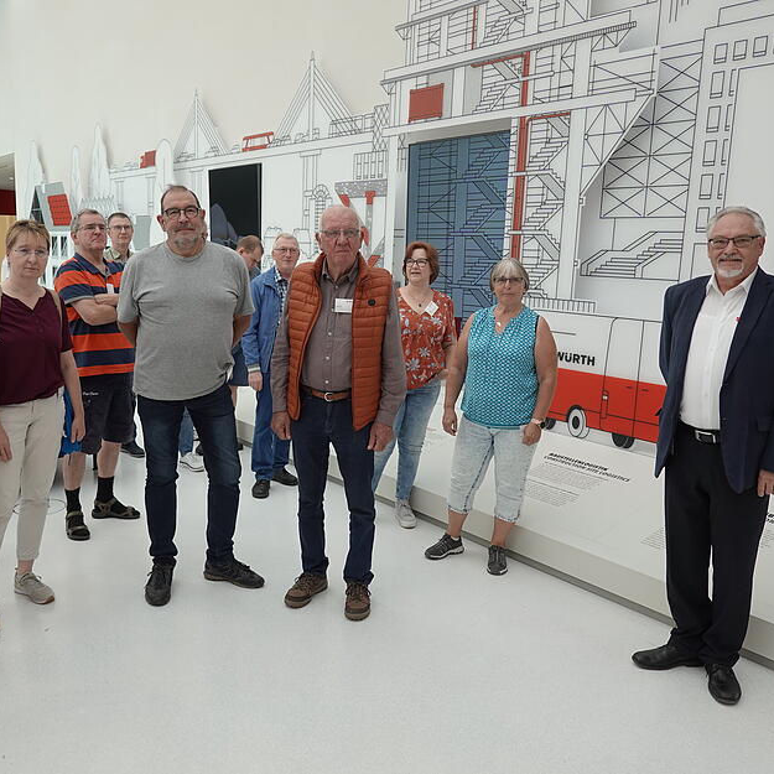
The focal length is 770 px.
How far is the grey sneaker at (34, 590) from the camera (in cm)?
348.0
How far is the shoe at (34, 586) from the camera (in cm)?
348.0
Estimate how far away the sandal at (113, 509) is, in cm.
462.2
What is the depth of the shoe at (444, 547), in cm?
415.5
